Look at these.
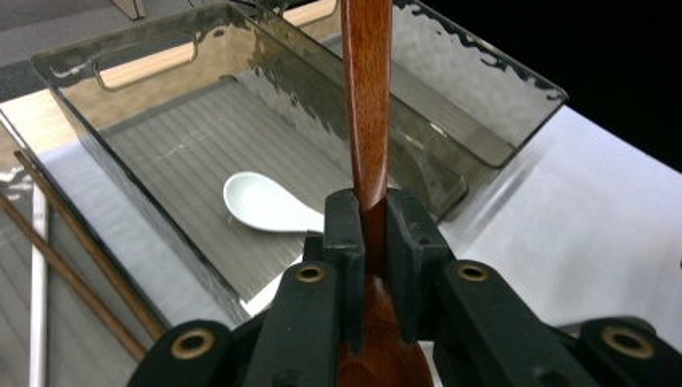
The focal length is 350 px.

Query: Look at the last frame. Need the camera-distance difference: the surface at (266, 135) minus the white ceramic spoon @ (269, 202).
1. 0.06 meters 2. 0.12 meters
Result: 1
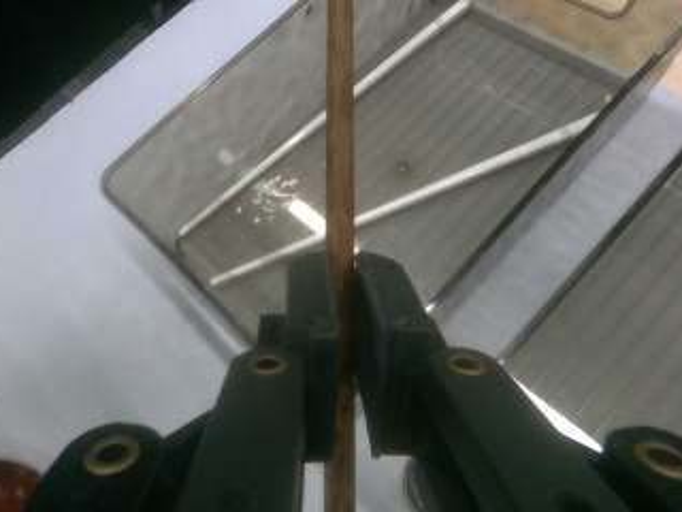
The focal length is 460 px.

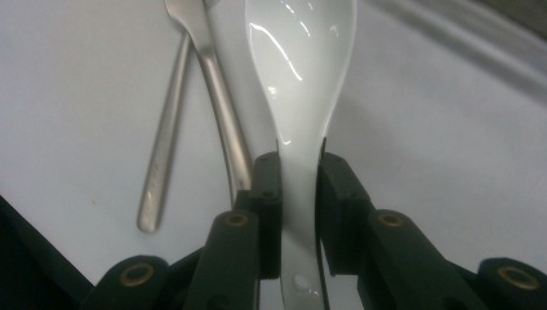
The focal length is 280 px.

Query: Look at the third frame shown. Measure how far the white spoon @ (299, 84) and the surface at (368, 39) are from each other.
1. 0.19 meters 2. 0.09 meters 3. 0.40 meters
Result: 2
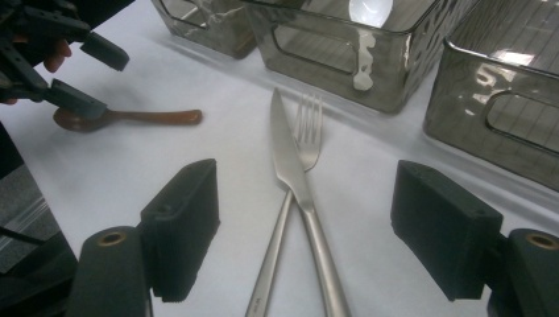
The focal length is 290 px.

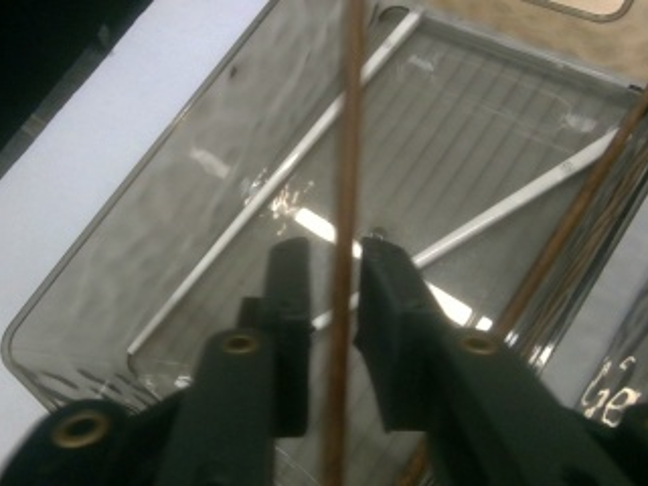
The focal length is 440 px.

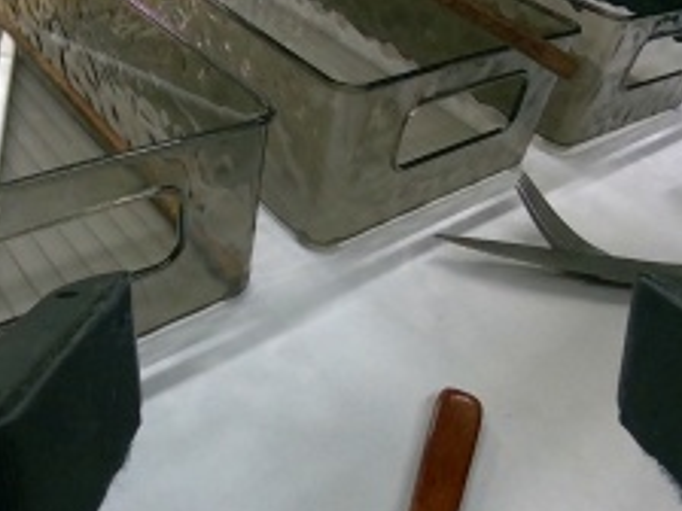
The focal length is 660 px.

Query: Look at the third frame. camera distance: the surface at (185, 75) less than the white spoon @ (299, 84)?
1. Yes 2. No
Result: 2
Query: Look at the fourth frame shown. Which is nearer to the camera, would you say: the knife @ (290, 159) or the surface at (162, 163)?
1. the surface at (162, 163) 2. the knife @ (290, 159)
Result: 2
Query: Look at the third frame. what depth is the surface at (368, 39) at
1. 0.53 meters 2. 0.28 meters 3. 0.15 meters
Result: 3
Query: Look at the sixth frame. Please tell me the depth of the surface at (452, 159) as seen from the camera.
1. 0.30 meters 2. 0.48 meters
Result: 1
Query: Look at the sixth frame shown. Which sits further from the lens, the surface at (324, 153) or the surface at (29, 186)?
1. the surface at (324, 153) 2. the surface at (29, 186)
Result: 1
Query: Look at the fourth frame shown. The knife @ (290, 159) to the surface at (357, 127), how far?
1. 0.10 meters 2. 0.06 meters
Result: 2
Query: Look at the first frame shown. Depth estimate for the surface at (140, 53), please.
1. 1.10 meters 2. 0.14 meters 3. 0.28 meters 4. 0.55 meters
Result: 3
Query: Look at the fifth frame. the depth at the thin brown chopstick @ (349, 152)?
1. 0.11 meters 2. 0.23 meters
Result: 2
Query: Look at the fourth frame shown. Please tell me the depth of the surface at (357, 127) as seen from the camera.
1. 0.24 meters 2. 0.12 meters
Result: 1
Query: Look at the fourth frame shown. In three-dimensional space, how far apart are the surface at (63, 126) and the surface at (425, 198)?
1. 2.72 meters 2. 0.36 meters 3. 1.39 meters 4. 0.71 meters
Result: 2
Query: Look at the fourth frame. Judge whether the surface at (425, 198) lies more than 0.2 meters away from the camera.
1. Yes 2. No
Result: 2
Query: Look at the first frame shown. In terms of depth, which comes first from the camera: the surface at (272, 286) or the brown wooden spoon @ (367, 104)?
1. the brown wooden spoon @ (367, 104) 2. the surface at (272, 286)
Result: 1
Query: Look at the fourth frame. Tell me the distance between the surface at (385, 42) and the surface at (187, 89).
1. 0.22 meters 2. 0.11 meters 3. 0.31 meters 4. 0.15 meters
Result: 1
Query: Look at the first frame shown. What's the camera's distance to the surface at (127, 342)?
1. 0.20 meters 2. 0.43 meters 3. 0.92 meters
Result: 1
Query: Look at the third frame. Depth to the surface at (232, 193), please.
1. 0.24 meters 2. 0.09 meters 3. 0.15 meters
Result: 3
